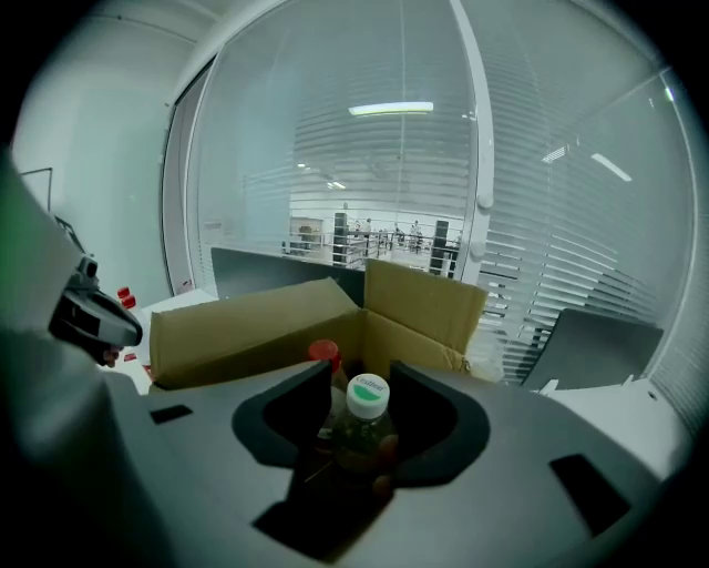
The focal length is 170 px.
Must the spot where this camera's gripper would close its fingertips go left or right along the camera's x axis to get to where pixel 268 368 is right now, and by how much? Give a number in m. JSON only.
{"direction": "left", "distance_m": 0.105}

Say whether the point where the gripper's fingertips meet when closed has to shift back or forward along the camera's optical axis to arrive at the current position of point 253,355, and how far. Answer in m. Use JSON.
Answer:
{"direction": "forward", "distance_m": 0.064}

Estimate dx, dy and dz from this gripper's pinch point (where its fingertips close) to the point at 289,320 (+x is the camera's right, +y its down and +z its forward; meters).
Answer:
(-0.085, 0.006, 0.116)

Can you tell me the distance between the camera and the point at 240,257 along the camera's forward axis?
501 millimetres

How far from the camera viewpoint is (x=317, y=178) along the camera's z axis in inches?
16.18

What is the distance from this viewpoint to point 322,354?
0.151m

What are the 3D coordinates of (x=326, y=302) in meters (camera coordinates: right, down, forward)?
(-0.049, 0.041, 0.279)

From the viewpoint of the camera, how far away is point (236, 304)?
0.207m

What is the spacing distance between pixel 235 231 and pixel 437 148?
73.4 centimetres

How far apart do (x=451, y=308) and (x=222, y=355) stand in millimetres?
267

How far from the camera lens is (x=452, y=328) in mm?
182

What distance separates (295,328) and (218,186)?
2.577 feet

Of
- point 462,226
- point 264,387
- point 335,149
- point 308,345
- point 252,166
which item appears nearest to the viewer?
point 264,387

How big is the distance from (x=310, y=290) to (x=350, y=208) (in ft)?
0.766

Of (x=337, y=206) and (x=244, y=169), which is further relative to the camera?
(x=244, y=169)

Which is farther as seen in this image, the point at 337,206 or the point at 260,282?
the point at 260,282

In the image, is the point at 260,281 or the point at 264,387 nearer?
the point at 264,387

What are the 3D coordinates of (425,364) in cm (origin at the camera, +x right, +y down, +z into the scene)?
(10.2, 12.3, 21.4)

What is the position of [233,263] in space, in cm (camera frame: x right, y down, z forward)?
(-43.9, -5.4, 52.2)

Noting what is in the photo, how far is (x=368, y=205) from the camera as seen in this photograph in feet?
1.247

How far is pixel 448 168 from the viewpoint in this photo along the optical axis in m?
0.291

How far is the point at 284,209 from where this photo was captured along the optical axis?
0.481 meters

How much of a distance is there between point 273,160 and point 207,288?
2.385 ft

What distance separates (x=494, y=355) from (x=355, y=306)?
37.8 centimetres

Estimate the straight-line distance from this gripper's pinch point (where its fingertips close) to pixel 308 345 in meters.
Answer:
0.141

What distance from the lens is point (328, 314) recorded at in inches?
10.18

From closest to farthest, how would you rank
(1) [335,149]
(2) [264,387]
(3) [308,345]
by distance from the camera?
(2) [264,387] → (3) [308,345] → (1) [335,149]
